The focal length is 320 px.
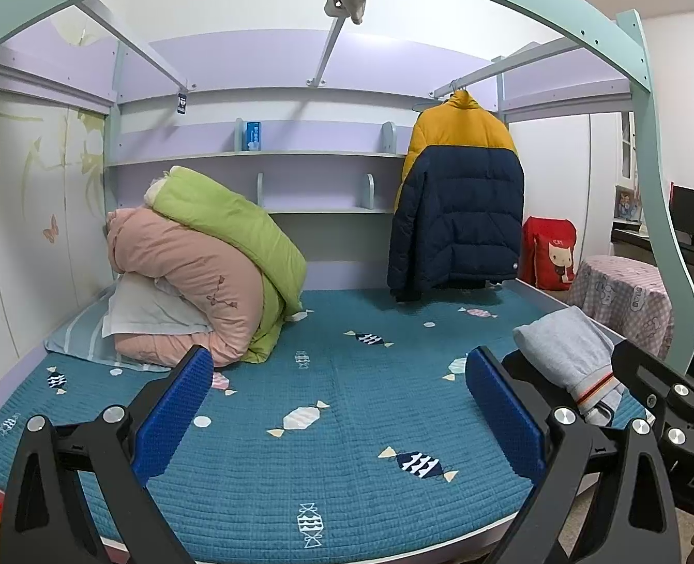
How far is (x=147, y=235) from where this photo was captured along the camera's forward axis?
792 millimetres

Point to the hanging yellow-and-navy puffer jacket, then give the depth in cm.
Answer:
(458, 200), 117.2 cm

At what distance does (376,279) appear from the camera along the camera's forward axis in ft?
5.12

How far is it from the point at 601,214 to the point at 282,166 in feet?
6.93

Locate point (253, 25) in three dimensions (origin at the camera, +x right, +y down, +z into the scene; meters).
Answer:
(-0.425, -1.157, 1.047)

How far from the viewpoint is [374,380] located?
0.88m

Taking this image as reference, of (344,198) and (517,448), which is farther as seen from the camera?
(344,198)

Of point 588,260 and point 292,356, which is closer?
point 292,356

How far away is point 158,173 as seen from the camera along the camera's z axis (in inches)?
47.05

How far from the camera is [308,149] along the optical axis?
1300mm

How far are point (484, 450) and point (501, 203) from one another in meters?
0.96

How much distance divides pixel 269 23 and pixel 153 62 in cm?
65.1

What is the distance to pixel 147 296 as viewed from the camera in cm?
82.1

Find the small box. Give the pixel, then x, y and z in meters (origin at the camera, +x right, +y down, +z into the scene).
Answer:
(253, 135), at (-0.390, -0.602, 1.178)

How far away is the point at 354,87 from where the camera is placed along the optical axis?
4.053 feet

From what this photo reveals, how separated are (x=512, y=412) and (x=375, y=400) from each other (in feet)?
2.47

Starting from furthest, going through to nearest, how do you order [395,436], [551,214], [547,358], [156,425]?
[551,214] > [395,436] > [547,358] > [156,425]

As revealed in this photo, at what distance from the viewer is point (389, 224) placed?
148.5 centimetres

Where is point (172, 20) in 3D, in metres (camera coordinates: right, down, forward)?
(-0.827, -1.220, 0.943)
